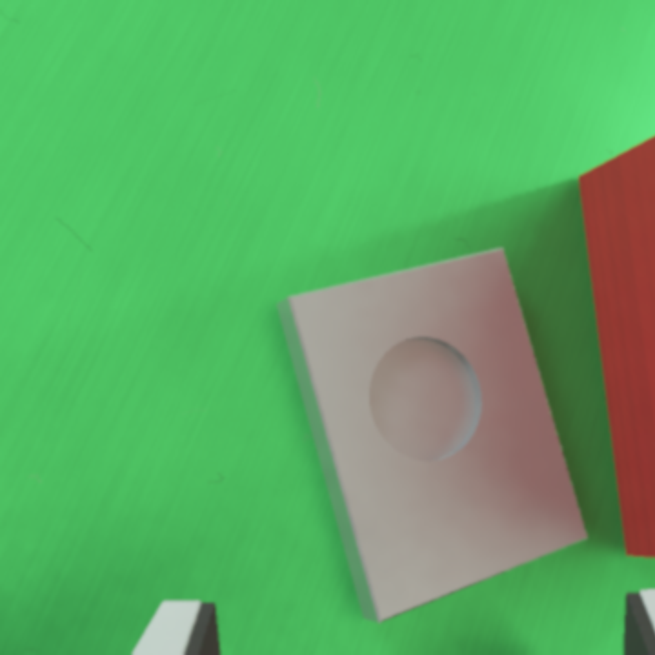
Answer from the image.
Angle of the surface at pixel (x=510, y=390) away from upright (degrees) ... 90
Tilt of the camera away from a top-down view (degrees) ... 22
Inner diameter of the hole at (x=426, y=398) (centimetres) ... 2.7
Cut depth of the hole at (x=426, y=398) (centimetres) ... 0.3
